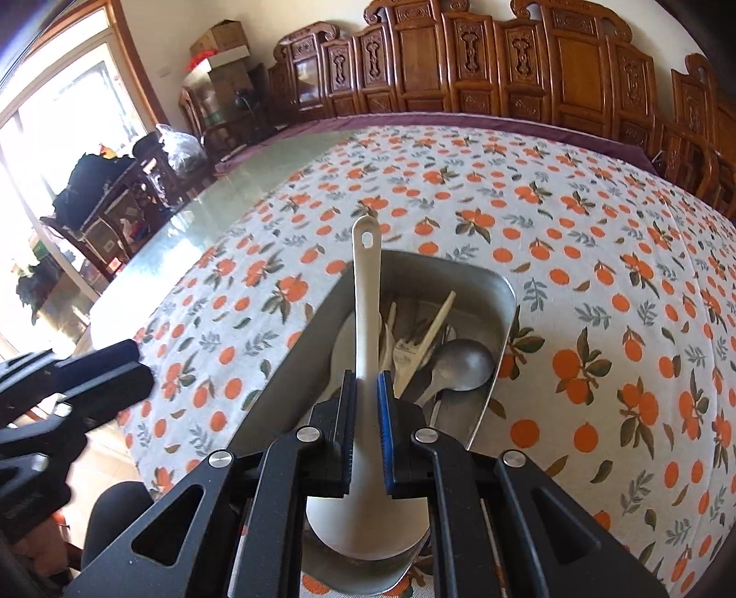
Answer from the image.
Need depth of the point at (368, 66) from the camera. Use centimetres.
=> 101.9 cm.
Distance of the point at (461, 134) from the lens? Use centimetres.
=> 48.4 cm.
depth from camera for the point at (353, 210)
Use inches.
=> 14.2 in.
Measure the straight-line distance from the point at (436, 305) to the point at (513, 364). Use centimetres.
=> 8.0 cm.
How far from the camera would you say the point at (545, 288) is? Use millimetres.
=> 217 mm.
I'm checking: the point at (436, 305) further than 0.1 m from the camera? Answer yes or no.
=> Yes.
